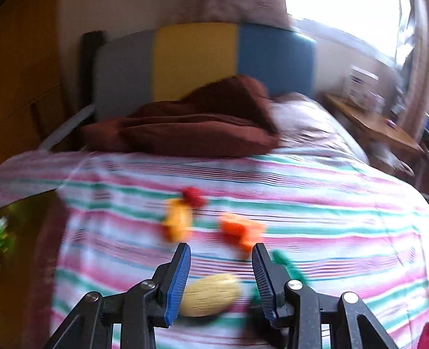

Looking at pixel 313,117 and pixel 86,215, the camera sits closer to pixel 86,215.
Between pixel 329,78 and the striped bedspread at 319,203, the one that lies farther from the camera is pixel 329,78.
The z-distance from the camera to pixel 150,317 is 5.7 centimeters.
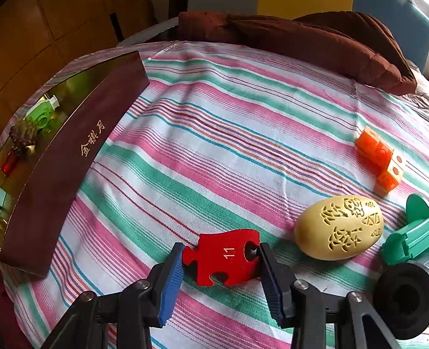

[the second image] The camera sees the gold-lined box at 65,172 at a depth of 13.1 centimeters.
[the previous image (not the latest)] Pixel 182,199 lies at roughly 27.7 centimeters from the camera.
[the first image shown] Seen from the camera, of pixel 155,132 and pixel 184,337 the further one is pixel 155,132.
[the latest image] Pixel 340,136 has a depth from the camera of 16.7 centimeters.
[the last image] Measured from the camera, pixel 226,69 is 24.1 centimeters away.
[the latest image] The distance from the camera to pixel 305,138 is 16.6 centimeters.
